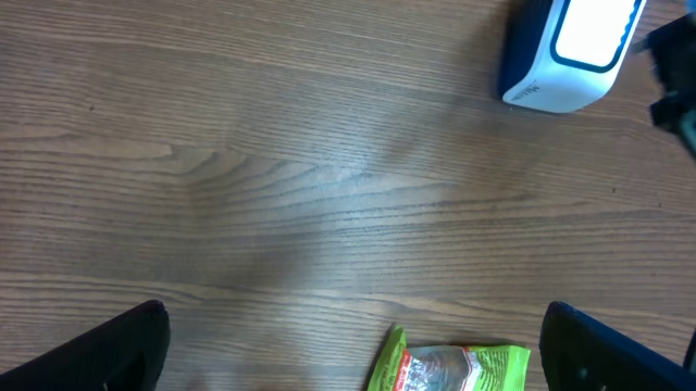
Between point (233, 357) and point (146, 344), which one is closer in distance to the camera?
point (146, 344)

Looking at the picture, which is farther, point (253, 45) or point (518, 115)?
point (518, 115)

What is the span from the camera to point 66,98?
30.3cm

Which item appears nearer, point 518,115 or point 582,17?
point 582,17

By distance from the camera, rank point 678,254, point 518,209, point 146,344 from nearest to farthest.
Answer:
point 146,344, point 518,209, point 678,254

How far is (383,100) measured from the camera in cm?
35.6

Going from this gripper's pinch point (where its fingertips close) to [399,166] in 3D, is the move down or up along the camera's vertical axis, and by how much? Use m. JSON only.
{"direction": "up", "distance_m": 0.064}

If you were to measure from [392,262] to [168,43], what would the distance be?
11.59 inches

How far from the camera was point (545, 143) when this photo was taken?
0.391 metres

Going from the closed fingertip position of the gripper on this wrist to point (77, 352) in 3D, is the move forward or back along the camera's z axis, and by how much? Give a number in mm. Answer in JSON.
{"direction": "back", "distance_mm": 29}

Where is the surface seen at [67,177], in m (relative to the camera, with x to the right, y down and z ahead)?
(-0.244, -0.016, 0.302)

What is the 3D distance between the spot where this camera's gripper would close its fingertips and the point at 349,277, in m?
0.256

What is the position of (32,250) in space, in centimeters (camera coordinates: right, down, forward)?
(-26.9, 4.6, 29.6)

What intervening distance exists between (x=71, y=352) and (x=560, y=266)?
438mm

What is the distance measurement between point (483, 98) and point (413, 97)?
79 millimetres

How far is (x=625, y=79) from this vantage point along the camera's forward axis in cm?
41.2

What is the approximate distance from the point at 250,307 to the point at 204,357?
6.0cm

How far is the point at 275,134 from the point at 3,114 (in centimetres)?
22.4

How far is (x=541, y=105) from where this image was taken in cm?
37.5

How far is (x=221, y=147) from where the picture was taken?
0.326 meters

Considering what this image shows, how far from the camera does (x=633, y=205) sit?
41.2 centimetres

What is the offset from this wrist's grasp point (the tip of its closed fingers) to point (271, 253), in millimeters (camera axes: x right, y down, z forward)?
(-74, 20, 238)

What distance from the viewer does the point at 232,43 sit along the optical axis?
0.329 meters

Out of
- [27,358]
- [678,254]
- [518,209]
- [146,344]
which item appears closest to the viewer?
[146,344]

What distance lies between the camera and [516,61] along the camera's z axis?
0.358 metres

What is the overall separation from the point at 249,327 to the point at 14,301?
0.634 feet

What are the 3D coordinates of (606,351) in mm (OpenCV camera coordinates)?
(49, 30, 67)
